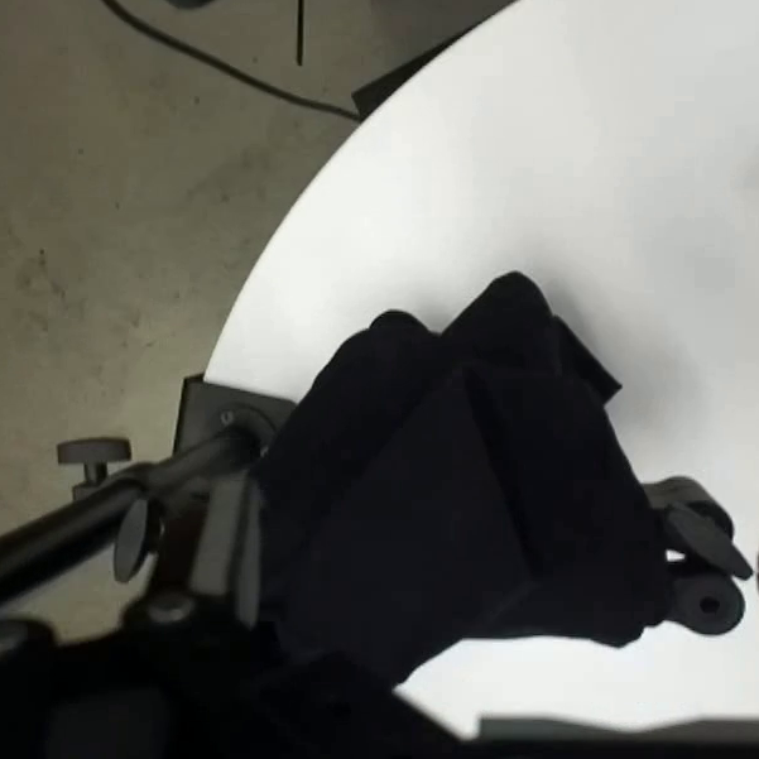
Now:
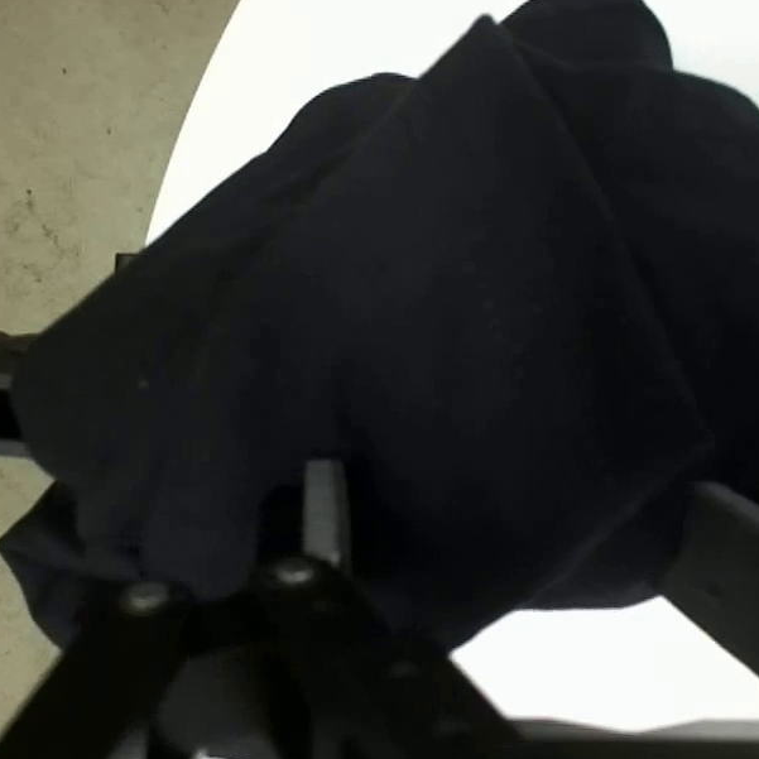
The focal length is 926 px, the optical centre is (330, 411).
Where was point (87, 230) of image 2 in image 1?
[92, 289]
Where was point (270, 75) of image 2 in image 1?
[298, 273]
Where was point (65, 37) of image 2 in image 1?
[83, 122]
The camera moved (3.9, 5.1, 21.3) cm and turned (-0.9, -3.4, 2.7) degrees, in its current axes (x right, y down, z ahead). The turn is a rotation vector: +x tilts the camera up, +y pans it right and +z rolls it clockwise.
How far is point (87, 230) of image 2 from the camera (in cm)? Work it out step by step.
Same point in image 1: (92, 289)
Lens distortion: small
With the camera's turn undone = (92, 289) rotated by (0.9, 3.4, -2.7) degrees = (144, 286)
Shift in x = 144 - 87 = 57 px
Pixels from centre = 144 - 330 = -186 px
Depth = (focal length × move right - pixels from centre × move ahead) / shift = (926 × 3.9 - (-186) × 21.3) / 57 = (3611.4 - (-3961.8)) / 57 = 7573.2 / 57 = 132.9 cm
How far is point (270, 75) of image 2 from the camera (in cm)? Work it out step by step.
Same point in image 1: (298, 273)
Lens distortion: small
With the camera's turn undone = (298, 273) rotated by (0.9, 3.4, -2.7) degrees = (346, 259)
Shift in y = 259 - 75 = 184 px
Pixels from centre = 259 - 411 = -152 px
Depth = (focal length × move down - pixels from centre × move ahead) / shift = (926 × 5.1 - (-152) × 21.3) / 184 = (4722.6 - (-3237.6)) / 184 = 7960.2 / 184 = 43.3 cm
